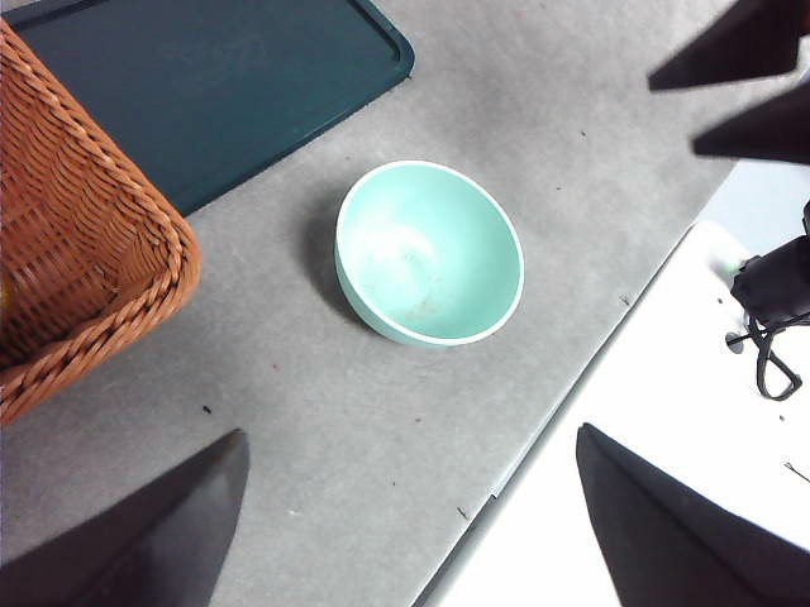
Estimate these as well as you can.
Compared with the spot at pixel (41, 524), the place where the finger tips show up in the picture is higher.
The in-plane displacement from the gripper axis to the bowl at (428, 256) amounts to 0.3 in to the right and 1.5 in down.
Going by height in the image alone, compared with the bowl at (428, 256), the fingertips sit lower.
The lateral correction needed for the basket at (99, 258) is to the left.
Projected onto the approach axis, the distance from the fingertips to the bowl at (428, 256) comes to 11.2 in.
